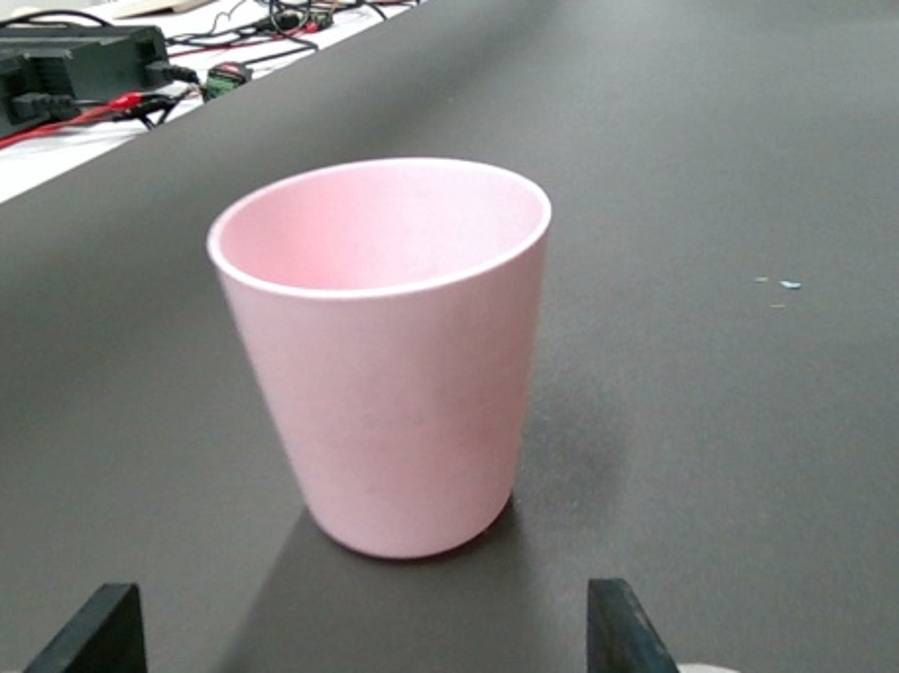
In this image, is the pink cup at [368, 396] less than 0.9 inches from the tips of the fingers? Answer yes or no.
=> no
